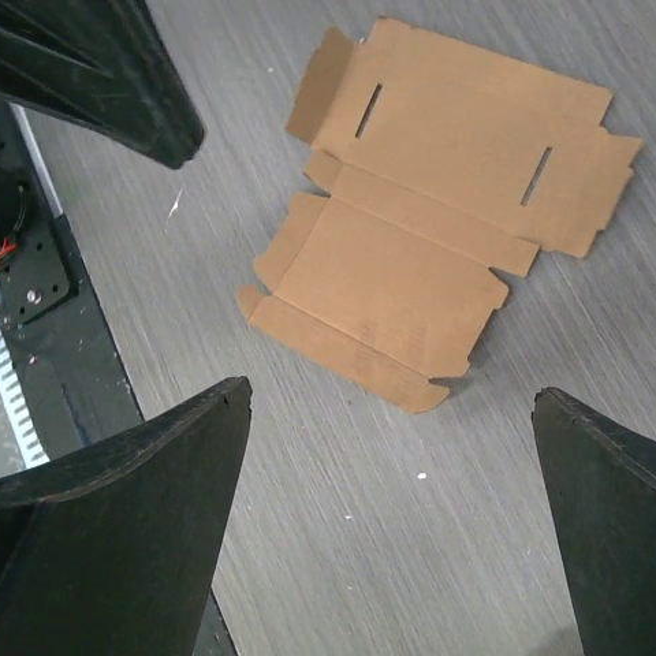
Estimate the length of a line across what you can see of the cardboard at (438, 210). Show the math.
Actual size ≈ 23.7 cm
Edges: (379, 394), (490, 53)
Size in the image = sqrt((490 - 379)^2 + (394 - 53)^2) = 359 px
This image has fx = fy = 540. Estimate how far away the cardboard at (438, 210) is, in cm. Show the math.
Distance = focal length * actual size / size in the image = 540 * 23.7 / 359 = 35.6 cm
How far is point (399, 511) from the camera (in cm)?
36.2
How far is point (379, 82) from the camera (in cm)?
37.0
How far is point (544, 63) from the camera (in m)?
0.339
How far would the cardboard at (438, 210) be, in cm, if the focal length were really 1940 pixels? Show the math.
Distance = focal length * actual size / size in the image = 1940 * 23.7 / 359 = 128.1 cm
